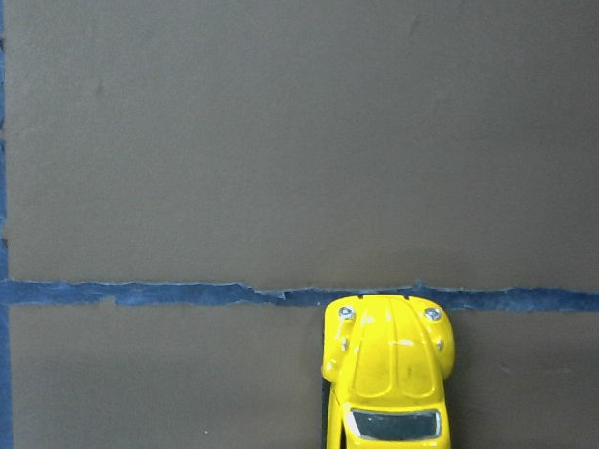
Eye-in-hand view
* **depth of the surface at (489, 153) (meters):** 0.180
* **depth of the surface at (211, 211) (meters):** 0.179
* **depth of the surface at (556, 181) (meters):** 0.181
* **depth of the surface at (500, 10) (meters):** 0.179
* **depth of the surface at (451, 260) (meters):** 0.181
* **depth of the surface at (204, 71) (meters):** 0.178
